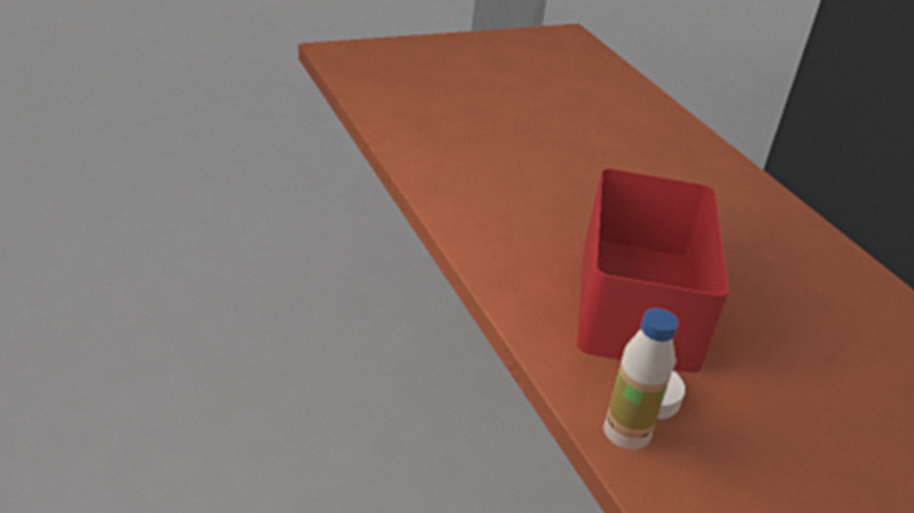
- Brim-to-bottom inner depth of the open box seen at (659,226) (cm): 10.3 cm
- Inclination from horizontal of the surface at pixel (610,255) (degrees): 0°
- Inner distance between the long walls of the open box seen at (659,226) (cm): 13.1 cm
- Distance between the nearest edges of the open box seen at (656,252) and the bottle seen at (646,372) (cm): 7.7 cm
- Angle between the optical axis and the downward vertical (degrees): 54°
